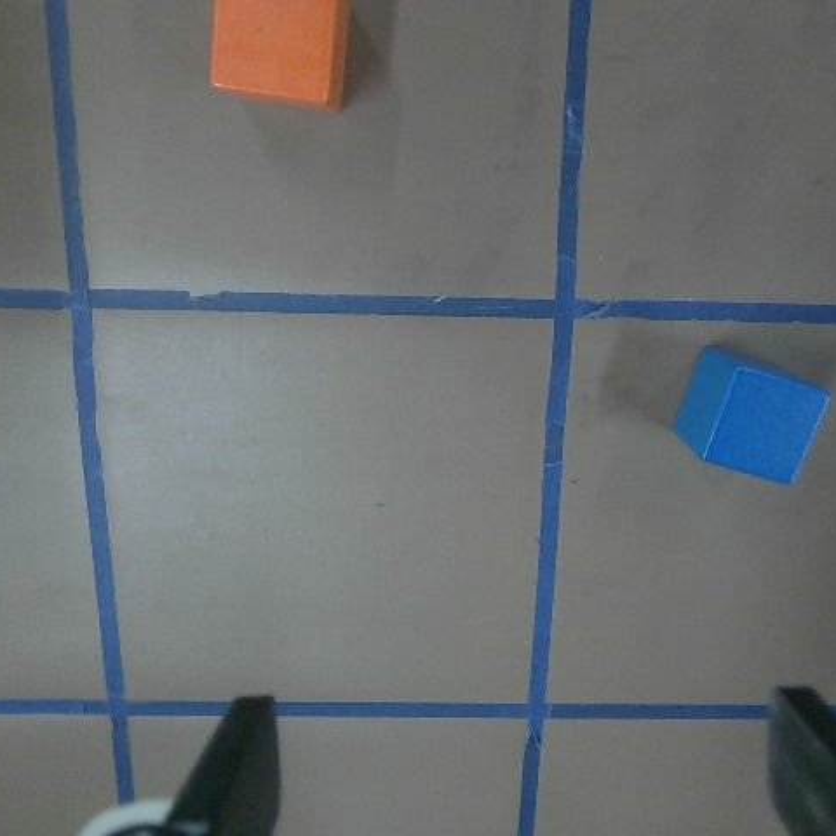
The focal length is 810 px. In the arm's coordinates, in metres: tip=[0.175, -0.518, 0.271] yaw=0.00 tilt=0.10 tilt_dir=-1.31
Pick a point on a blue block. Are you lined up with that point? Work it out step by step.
Blue block: pixel (751, 418)
Where the gripper would land: (467, 419)
Offset right in the image: about 0.131 m
Offset up in the image: about 0.007 m
Image right, in the arm's axes = (cos(yaw), sin(yaw)) = (cos(0.00), sin(0.00)) = (1.000, 0.000)
Image up, in the arm's axes = (-sin(yaw), cos(yaw)) = (0.000, 1.000)
Move = offset right * image right + offset up * image up = 0.131 * (1.000, 0.000) + 0.007 * (0.000, 1.000) = (0.131, 0.007) m
Goal = tip + move = (0.175, -0.518) + (0.131, 0.007) = (0.306, -0.511) m
Distance to move = sqrt(0.131^2 + 0.007^2) = 0.131 m
Lined up (within 0.02 m)? 0.131 >= 0.02, so no
